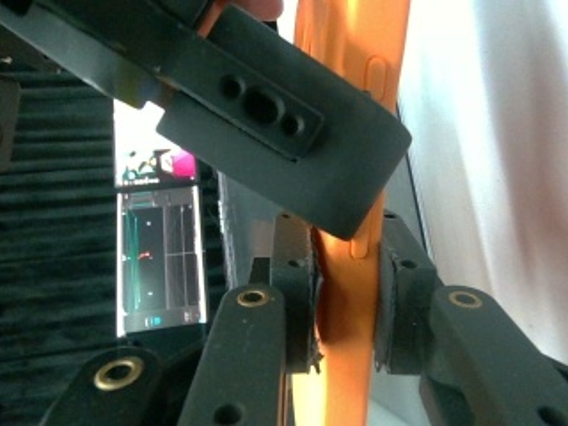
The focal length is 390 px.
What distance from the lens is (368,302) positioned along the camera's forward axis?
0.084 meters

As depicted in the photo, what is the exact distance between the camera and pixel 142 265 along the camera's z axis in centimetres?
151.1

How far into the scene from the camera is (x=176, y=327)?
4.840ft

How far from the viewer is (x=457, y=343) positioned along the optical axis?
0.058 m

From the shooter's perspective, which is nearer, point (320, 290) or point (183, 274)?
point (320, 290)

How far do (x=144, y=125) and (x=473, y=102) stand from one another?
5.311ft

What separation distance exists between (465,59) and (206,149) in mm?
137

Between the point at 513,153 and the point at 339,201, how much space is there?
0.102 m

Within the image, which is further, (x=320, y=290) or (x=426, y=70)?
(x=426, y=70)

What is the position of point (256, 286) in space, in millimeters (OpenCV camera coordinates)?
(-5, 14, 75)

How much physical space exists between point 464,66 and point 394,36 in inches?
4.13

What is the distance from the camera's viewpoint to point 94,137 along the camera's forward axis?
2.044 metres

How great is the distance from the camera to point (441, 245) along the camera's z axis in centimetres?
18.7

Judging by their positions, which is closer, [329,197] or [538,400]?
[538,400]

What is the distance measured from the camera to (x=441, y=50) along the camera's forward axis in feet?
0.562

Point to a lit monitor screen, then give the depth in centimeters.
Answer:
[157,249], 152.4 centimeters

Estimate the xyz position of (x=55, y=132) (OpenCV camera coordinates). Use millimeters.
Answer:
(-1174, -417, 2033)

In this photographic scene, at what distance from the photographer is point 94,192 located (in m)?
2.000
